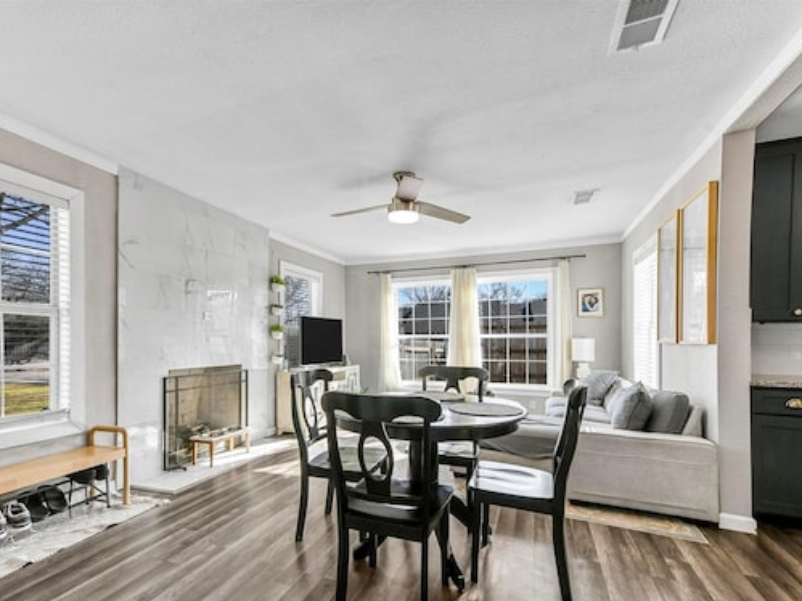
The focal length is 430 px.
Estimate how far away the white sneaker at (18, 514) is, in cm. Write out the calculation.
Edges: (16, 500), (16, 532)
True size parallel to the image plane ≈ 20.1 cm
Size in the image = 532 - 500 = 32 px
Distance from the camera = focal length · true size / size in the image = 430 · 20.1 / 32 = 270.1 cm
